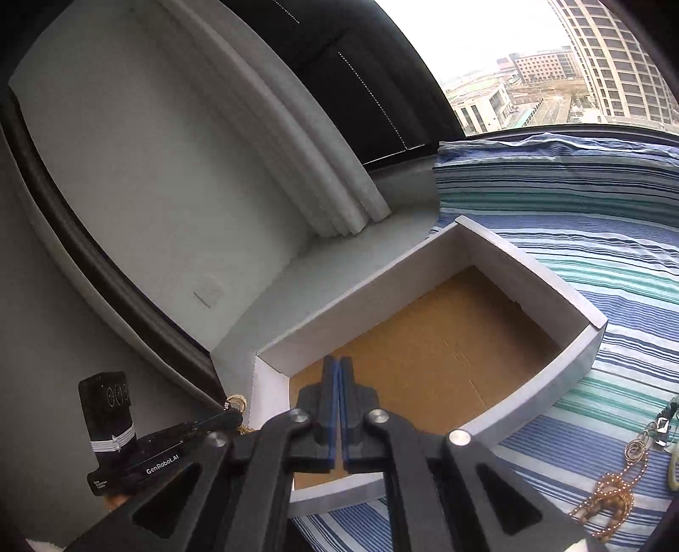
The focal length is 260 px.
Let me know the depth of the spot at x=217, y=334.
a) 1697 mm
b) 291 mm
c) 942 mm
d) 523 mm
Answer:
c
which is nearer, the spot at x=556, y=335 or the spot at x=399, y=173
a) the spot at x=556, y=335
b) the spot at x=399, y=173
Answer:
a
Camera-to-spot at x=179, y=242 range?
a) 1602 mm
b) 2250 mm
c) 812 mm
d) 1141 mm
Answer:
c
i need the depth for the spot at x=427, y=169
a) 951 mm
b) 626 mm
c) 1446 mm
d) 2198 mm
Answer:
b
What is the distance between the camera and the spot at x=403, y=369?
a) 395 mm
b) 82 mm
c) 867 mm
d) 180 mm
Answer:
a
